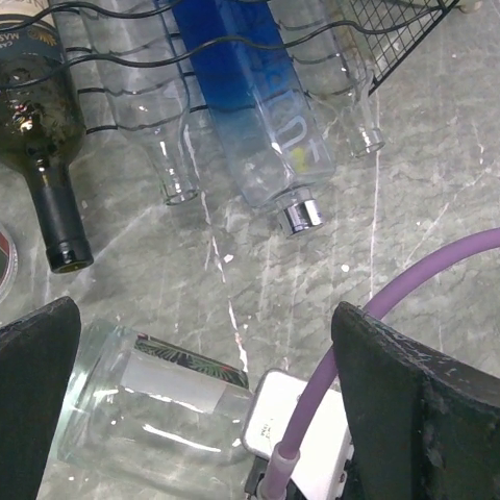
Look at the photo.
Suppose an object were set at the exact midpoint of the blue bottle at (280, 161) and the wine bottle at (29, 117). Would it show up left of the blue bottle at (280, 161) in the image? Answer in JSON. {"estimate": "yes"}
Which way, right or left, should you tell someone standing behind the camera and facing the same way to turn so the wine bottle at (29, 117) is straight ahead? Answer in JSON. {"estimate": "left"}
Would it be wrong to say the gripper is to the left of the blue bottle at (280, 161) in the wrist camera image? Answer in JSON. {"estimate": "no"}
